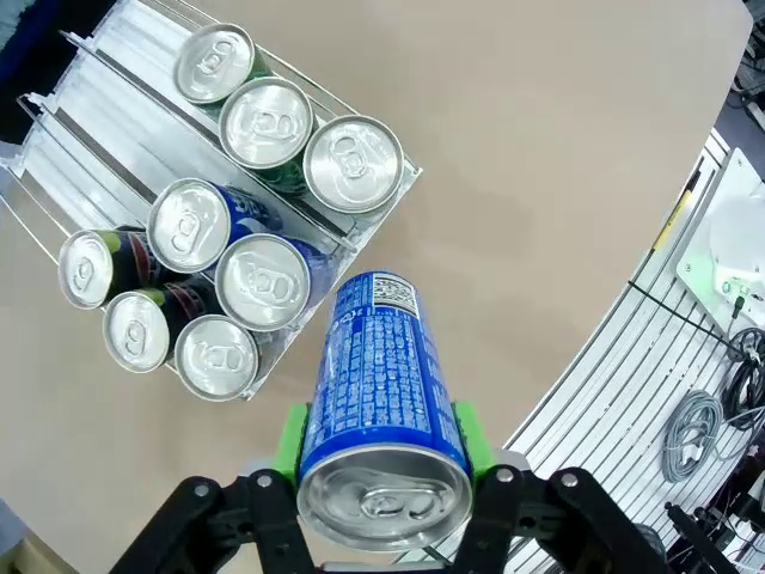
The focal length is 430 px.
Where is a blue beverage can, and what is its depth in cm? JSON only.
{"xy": [384, 471], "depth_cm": 10.2}
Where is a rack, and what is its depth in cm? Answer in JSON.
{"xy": [115, 134], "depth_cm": 33.8}
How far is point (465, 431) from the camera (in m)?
0.13
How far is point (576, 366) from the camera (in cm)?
52.1
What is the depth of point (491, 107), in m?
0.35
